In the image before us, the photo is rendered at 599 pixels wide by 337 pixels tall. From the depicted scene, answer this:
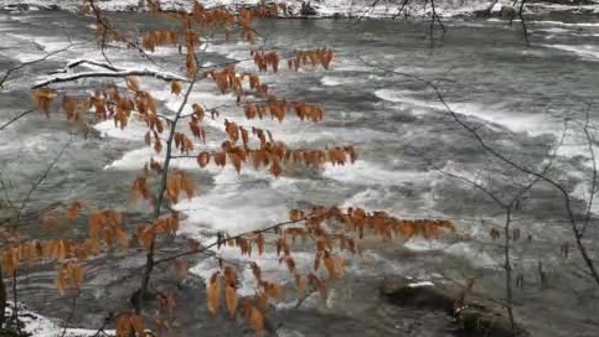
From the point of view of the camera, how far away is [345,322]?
5955 mm

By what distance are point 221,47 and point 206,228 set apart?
15.4 meters

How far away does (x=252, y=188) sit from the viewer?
9233mm

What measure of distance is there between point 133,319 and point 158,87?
15.0m

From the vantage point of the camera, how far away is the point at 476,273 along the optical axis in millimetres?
6847

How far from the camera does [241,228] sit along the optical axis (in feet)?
25.9

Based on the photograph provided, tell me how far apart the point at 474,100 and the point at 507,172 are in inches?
194

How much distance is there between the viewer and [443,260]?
23.3ft

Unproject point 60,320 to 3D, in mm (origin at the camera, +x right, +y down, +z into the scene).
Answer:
(-2079, 1319, 5784)

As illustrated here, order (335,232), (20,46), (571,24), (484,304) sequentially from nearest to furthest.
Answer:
(484,304)
(335,232)
(20,46)
(571,24)

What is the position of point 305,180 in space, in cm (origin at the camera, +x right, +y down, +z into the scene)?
(9, 17, 951)

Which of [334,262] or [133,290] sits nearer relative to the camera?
[334,262]

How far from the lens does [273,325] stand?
585 centimetres

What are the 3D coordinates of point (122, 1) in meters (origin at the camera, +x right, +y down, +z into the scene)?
(-9.13, -8.59, 33.86)

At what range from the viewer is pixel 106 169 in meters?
10.0

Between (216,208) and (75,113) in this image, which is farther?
(216,208)

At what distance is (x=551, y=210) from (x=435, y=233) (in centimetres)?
617

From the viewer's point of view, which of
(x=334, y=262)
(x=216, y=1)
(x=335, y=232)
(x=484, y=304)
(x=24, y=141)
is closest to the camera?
(x=334, y=262)

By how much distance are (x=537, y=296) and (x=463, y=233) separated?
4.87 ft

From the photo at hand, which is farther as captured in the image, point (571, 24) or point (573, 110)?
point (571, 24)

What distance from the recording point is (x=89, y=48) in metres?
21.1

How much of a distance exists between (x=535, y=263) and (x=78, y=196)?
5817 millimetres

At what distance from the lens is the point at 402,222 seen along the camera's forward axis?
2977 mm
